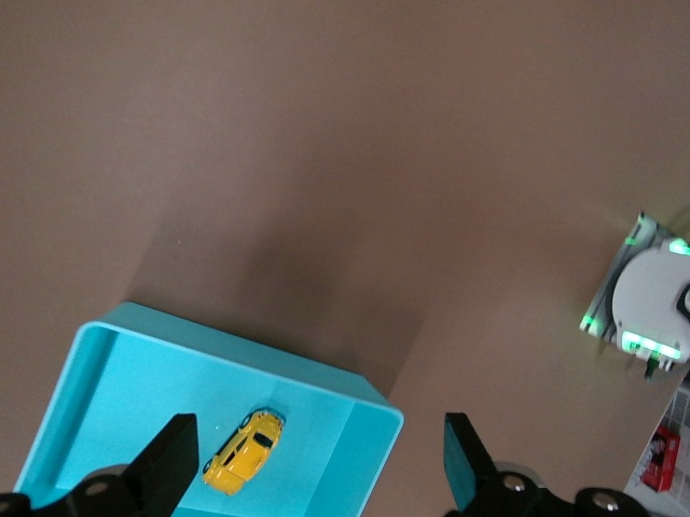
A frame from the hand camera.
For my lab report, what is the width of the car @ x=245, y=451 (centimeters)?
Approximately 4.8 centimeters.
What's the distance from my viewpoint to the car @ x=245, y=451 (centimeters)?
Close to 46.1 centimeters.
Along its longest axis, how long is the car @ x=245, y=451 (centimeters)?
I make the car @ x=245, y=451 about 10.2 centimeters.
